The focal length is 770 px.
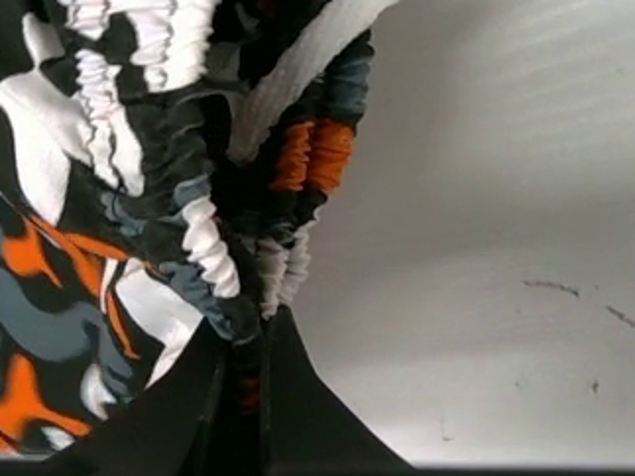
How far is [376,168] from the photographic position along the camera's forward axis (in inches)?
8.92

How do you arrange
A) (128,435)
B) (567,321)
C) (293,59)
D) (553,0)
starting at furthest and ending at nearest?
(567,321), (553,0), (293,59), (128,435)

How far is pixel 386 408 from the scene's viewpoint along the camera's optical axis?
26.8cm

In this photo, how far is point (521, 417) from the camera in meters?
0.253

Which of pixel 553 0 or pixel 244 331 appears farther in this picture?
pixel 553 0

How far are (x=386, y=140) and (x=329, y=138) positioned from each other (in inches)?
3.86

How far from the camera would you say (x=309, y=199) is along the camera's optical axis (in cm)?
12.7

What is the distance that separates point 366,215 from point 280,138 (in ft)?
0.376

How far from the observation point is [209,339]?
0.121 meters

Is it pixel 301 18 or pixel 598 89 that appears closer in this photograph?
pixel 301 18

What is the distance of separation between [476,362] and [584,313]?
0.126 ft

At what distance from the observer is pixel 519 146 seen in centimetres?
21.0

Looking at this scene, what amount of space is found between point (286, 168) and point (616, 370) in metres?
0.153

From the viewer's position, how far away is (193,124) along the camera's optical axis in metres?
0.107

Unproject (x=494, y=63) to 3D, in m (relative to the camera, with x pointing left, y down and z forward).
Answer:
(-0.046, -0.046, 0.202)

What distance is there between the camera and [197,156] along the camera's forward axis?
0.357 feet

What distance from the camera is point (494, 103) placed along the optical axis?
0.678 feet

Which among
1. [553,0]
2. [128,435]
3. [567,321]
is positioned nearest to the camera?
[128,435]

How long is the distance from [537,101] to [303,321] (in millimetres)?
106

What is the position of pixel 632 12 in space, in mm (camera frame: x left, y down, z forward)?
(-75, -54, 186)

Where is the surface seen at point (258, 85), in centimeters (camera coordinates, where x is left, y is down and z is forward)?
(0.9, -2.4, 12.0)

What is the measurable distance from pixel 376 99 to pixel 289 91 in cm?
10.0
